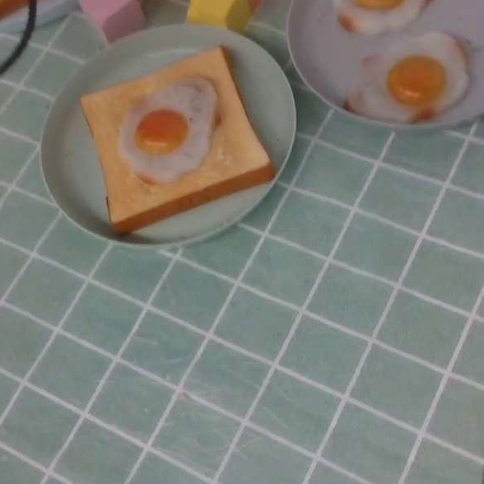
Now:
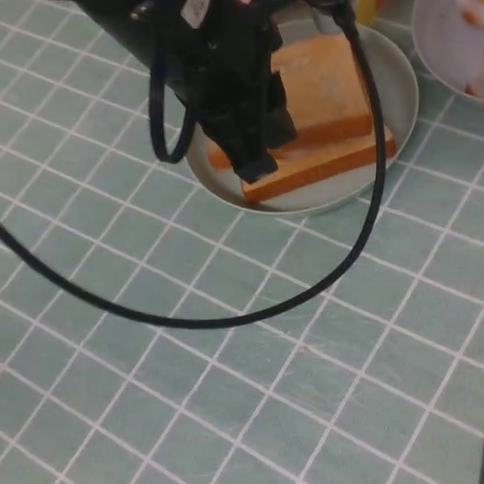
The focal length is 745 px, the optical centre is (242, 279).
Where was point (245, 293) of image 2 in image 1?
[119, 334]
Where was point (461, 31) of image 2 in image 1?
[338, 38]
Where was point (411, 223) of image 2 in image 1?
[293, 251]
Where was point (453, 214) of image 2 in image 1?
[336, 241]
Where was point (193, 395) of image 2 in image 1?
[62, 455]
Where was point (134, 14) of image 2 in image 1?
moved
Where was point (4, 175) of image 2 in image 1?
out of view
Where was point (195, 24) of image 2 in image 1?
moved
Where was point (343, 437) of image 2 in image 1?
out of view
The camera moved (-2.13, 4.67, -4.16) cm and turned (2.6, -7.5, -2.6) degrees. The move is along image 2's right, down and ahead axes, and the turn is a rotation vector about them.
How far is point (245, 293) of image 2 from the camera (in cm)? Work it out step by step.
In image 1: (119, 334)
Lens distortion: small
Without the rotation = (119, 334) rotated by (-2.6, 7.5, 2.6) degrees = (214, 364)
Parallax in y = 364 - 293 = 71 px
Pixels from centre = 364 - 279 = 85 px
Depth = (focal length * move down - pixels from centre * move ahead) / parallax = (745 * 4.67 - 85 * (-4.16)) / 71 = (3479.15 - (-353.6)) / 71 = 3832.75 / 71 = 54.0 cm
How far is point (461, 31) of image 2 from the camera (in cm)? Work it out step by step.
In image 1: (338, 38)
Lens distortion: small
Without the rotation = (338, 38) rotated by (-2.6, 7.5, 2.6) degrees = (448, 76)
Parallax in y = 76 - 31 = 45 px
Pixels from centre = 76 - 279 = -203 px
Depth = (focal length * move down - pixels from centre * move ahead) / parallax = (745 * 4.67 - (-203) * (-4.16)) / 45 = (3479.15 - 844.48) / 45 = 2634.67 / 45 = 58.5 cm
